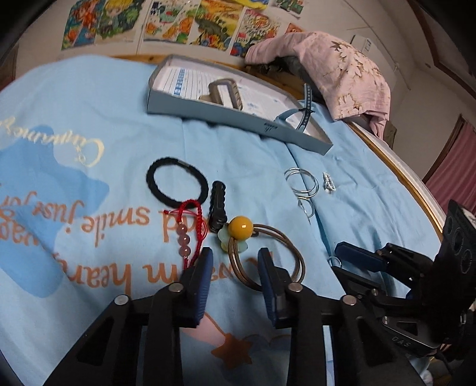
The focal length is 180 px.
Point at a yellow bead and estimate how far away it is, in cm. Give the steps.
Pixel: (241, 227)
Opposite edges: (230, 221), (251, 234)
Apparent span = √((251 − 230)² + (234 − 221)²) = 25 px
Real span ≈ 1.8 cm
Distance from the camera = focal length × real span / apparent span = 180 × 1.8 / 25 = 13.0 cm
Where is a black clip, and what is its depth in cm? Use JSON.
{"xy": [217, 205], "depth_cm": 15.4}
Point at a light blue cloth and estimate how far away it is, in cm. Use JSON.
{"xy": [253, 166], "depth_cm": 20.8}
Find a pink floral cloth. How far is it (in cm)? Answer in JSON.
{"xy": [336, 68], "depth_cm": 41.1}
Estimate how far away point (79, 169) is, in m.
0.120
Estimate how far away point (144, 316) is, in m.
0.062
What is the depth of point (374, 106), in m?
0.488
